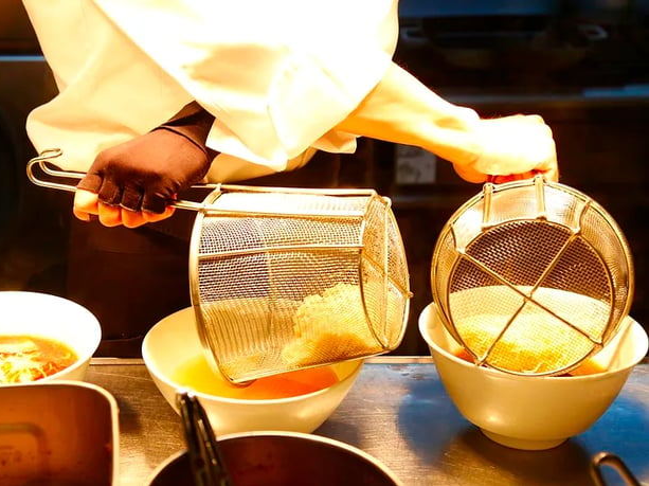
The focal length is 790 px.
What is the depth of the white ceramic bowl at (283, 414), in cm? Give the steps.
Endpoints: (141, 344), (340, 404)
True span: about 25.6 cm
Span in pixels = sqrt((340 - 141)^2 + (404 - 344)^2) = 208 px
Depth = focal length * true span / span in pixels = 790 * 25.6 / 208 = 97.2 cm
